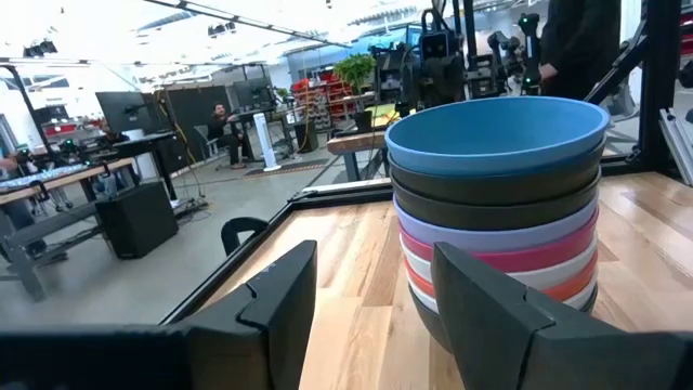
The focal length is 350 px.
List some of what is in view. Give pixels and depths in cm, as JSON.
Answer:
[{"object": "blue bowl", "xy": [496, 132], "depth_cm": 31.5}]

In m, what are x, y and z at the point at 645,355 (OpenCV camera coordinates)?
(0.035, 0.018, 0.041)

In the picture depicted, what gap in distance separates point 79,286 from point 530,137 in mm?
3512

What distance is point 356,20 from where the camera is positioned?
5009 mm

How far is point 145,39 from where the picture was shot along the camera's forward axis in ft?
16.125

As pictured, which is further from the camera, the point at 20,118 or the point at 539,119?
the point at 20,118

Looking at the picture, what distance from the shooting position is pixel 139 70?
497.2cm

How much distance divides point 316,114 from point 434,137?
17.572ft

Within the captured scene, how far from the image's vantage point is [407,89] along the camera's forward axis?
0.584m

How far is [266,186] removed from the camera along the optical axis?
4495 millimetres

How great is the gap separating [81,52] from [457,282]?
20.130 ft

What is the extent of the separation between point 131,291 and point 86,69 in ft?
12.166

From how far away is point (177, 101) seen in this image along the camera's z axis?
15.993 ft

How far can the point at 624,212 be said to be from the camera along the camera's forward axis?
520 mm

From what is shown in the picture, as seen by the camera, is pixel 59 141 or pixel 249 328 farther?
pixel 59 141

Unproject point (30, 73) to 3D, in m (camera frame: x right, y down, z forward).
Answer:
(-4.044, -1.587, 4.415)

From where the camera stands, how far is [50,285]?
2938mm
